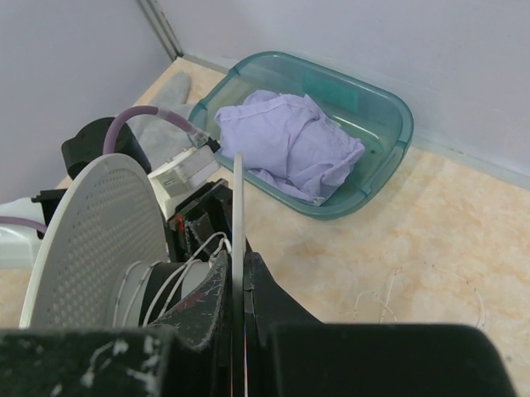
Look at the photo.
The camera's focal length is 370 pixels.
Would the purple cloth at (301, 154) go between two walls 30 cm apart?
A) Yes
B) No
A) Yes
Which is closer to the camera if you compare the grey cloth at (164, 140) and the purple cloth at (301, 154)?
A) the purple cloth
B) the grey cloth
A) the purple cloth
